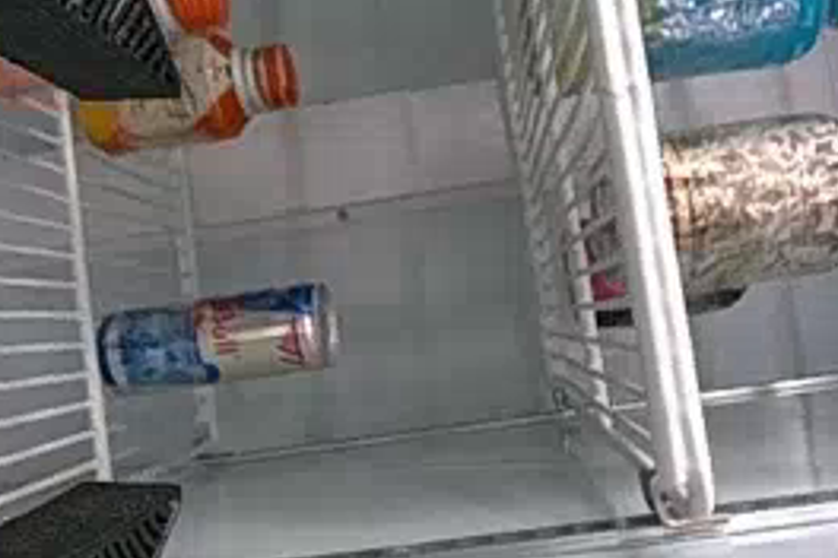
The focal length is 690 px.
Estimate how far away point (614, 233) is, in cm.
28.8
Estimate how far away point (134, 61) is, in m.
0.160
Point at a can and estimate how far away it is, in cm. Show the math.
Position in the image: (220, 337)
Edges: (100, 358), (329, 322)
Apparent size = √((329 − 100)² + (358 − 322)²) = 232 px
Real size ≈ 13.4 cm
Depth = focal length × real size ÷ apparent size = 690 × 13.4 ÷ 232 = 39.9 cm
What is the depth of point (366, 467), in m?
0.434
